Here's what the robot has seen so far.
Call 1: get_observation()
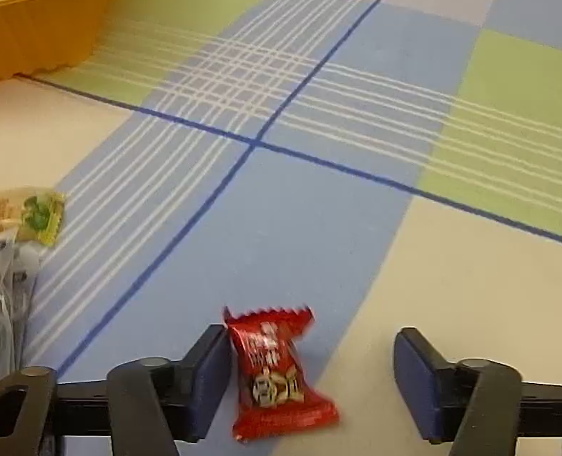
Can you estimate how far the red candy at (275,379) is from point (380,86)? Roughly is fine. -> Looks like 18 cm.
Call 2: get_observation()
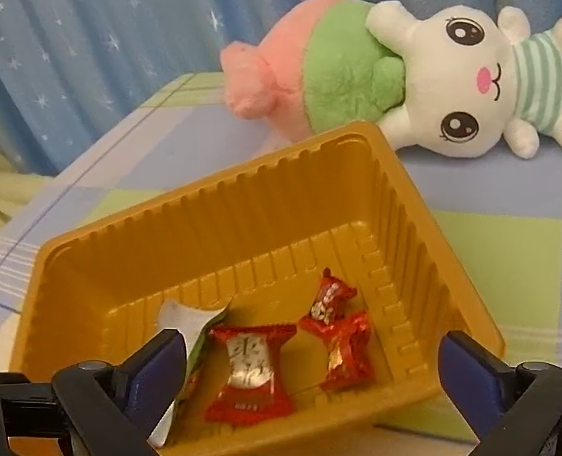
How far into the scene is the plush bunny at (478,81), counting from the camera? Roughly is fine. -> That's 37 cm.
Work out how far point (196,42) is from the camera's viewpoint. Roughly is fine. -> Maybe 78 cm.
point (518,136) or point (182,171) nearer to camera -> That would be point (518,136).
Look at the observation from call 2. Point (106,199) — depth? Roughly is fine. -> Maybe 55 cm.
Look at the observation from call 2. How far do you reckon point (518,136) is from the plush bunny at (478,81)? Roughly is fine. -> 6 cm or so.
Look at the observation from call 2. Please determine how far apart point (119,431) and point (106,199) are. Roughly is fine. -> Best guess: 51 cm.
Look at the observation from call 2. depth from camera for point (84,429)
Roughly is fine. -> It's 7 cm away.
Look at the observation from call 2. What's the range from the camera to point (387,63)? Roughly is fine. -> The camera is 41 cm from point (387,63).
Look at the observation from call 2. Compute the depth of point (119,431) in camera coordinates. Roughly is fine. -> Its depth is about 7 cm.
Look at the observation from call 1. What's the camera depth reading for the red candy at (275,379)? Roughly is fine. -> It's about 15 cm away.
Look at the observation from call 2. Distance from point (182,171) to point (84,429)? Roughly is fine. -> It comes to 49 cm.
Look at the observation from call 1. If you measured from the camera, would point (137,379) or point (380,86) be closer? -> The nearer one is point (137,379).
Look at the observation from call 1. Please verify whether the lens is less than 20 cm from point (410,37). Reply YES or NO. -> NO
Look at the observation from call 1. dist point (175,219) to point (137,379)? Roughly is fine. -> About 13 cm, straight-line.
